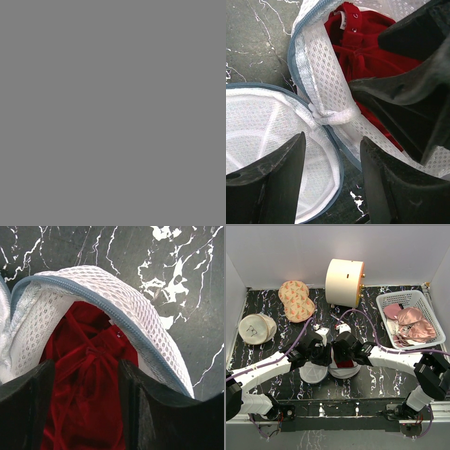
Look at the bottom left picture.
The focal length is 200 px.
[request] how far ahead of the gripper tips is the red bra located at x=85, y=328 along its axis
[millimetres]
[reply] 35
